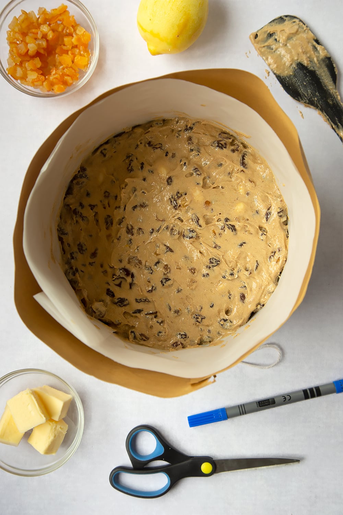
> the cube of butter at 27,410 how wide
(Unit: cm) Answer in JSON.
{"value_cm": 2.9}
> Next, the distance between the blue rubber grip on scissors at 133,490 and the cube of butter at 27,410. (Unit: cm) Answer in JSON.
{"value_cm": 12.4}
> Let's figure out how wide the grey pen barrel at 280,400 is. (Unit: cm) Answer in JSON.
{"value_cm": 1.0}
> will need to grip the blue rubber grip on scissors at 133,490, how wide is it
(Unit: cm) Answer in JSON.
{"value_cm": 2.5}
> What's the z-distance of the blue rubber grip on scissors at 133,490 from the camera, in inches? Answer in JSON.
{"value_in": 20.8}
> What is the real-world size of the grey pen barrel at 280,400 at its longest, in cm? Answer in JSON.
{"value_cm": 10.1}
